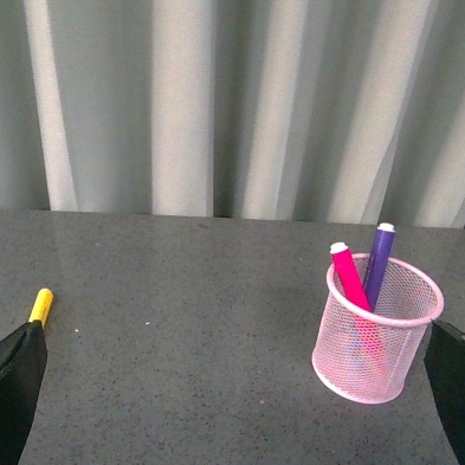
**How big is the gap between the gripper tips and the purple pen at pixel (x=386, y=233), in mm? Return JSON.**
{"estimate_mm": 298}

